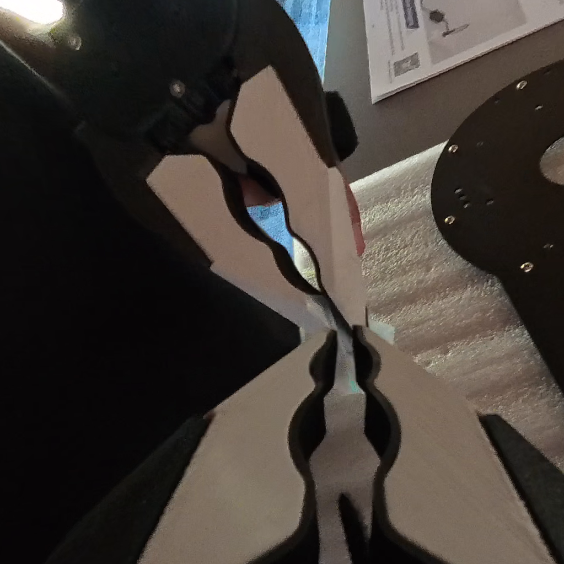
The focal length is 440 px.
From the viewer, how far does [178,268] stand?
263 mm

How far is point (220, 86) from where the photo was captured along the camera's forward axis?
0.609 ft

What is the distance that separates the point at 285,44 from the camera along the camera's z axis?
0.175 metres

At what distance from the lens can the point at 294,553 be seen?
0.203 ft

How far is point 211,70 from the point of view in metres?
0.180

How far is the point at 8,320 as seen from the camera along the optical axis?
188 mm

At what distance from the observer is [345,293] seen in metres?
0.167
